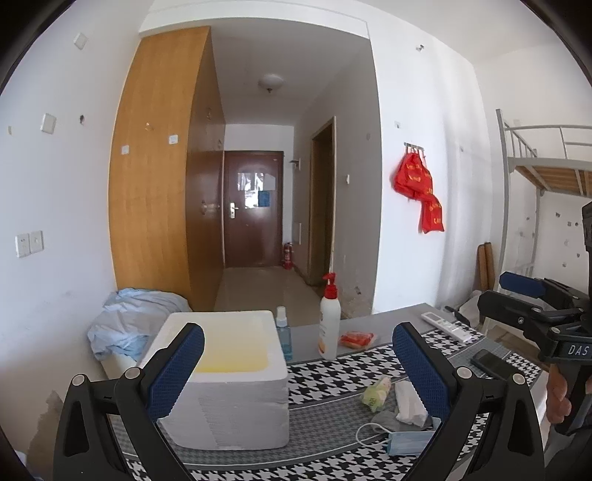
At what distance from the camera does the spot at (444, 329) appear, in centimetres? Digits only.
53.2

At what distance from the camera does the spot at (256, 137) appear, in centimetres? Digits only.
347.5

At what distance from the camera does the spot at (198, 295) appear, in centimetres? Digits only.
153.2

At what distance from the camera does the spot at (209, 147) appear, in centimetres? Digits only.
195.3

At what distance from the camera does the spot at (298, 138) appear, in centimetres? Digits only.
334.6

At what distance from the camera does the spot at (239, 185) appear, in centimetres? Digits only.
358.5

